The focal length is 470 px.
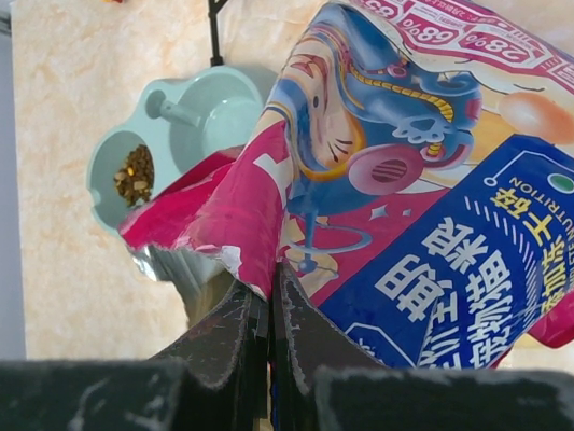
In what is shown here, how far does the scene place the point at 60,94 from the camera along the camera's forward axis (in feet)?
2.37

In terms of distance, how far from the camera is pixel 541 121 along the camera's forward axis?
20.3cm

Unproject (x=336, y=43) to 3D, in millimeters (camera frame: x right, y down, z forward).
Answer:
(22, -76, 205)

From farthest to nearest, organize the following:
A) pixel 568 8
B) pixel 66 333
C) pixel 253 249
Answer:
pixel 66 333 → pixel 568 8 → pixel 253 249

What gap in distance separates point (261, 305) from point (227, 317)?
0.042 feet

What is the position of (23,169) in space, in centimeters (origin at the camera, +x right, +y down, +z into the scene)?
(-44.2, -7.7, 77.0)

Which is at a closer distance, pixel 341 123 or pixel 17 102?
pixel 341 123

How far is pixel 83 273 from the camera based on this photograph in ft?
2.23

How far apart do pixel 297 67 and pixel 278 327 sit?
121 mm

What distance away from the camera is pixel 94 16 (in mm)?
683

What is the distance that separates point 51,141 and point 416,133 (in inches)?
27.26

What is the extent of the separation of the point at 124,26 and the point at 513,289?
2.104ft

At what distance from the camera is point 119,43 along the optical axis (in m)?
0.65

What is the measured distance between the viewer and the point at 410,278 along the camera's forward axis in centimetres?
16.3

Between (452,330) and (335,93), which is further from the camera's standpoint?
(335,93)

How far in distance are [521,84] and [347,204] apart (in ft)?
0.36

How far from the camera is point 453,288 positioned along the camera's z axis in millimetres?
164

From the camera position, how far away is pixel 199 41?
0.57m

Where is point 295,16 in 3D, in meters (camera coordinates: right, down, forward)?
(0.009, -0.217, 0.504)

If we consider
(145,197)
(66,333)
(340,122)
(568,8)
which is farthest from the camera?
(66,333)

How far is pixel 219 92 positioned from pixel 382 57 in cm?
33.5

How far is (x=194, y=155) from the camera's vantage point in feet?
1.77

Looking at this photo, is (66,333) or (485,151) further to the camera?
(66,333)
